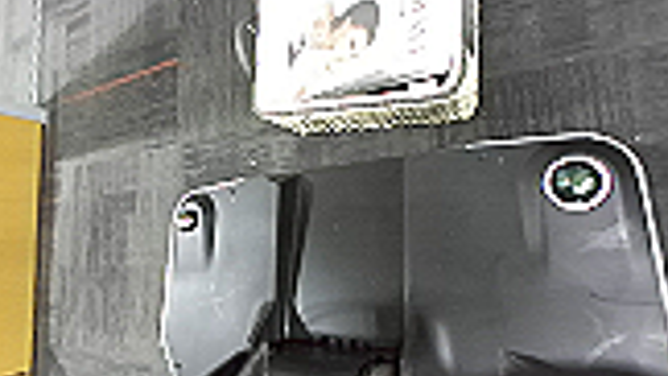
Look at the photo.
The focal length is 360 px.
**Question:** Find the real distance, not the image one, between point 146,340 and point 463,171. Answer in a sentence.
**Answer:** That's roughly 102.5 centimeters.

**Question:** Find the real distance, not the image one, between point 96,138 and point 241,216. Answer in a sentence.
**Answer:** That's roughly 94.8 centimeters.

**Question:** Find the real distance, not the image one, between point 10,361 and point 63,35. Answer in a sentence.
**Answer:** That's roughly 120.4 centimeters.

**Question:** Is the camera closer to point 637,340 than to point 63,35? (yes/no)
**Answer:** Yes.

